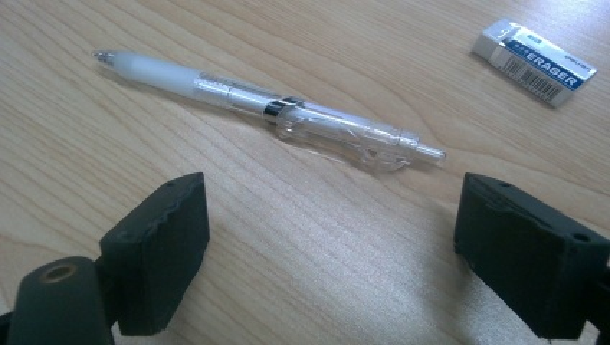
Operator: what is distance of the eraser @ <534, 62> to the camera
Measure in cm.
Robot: 12.5cm
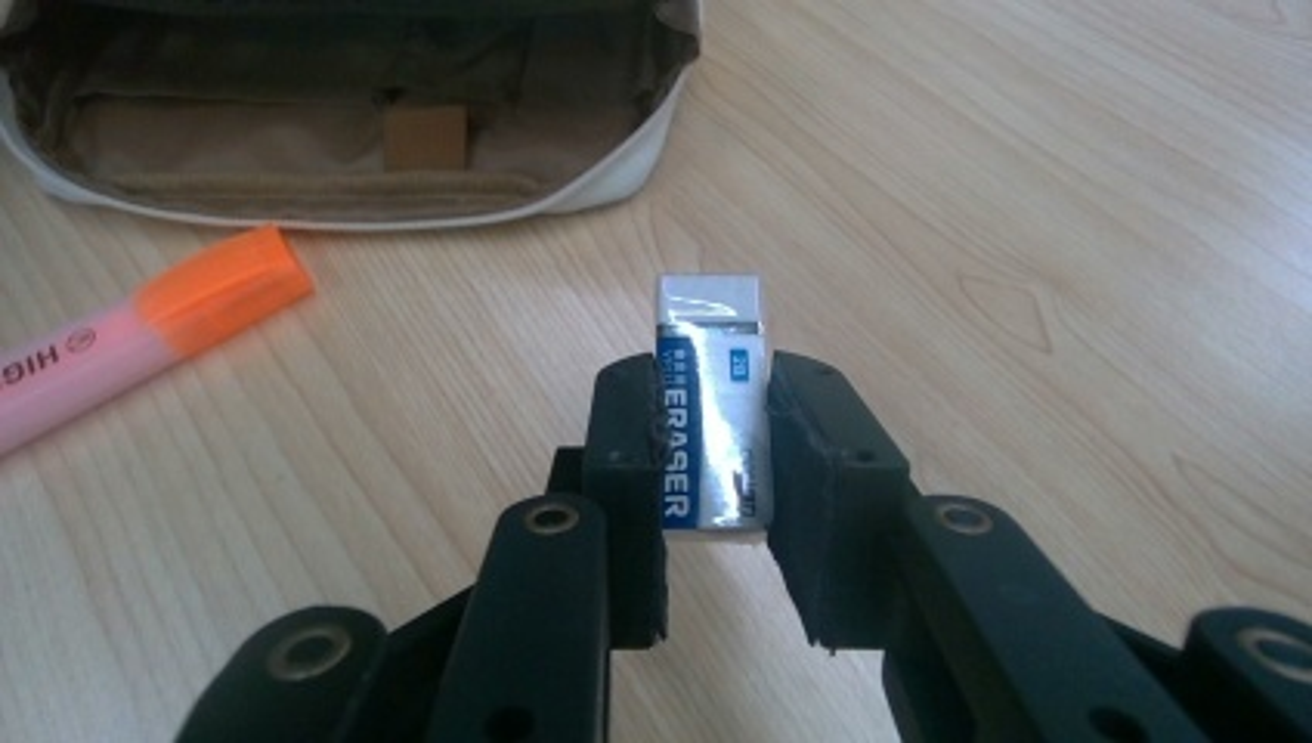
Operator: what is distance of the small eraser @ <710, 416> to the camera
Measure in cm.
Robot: 8.9cm
